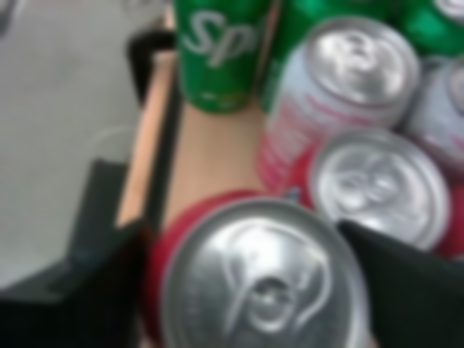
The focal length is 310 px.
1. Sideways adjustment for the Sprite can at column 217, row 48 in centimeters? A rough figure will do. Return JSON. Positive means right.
{"right_cm": -1}
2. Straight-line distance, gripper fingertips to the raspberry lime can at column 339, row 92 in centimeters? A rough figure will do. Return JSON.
{"answer_cm": 8}
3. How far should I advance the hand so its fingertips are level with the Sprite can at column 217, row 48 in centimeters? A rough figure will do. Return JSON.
{"answer_cm": 12}
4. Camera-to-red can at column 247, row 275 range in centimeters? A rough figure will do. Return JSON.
{"answer_cm": 8}
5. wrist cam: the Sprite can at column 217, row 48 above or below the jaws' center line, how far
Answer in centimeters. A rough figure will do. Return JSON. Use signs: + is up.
{"up_cm": 6}
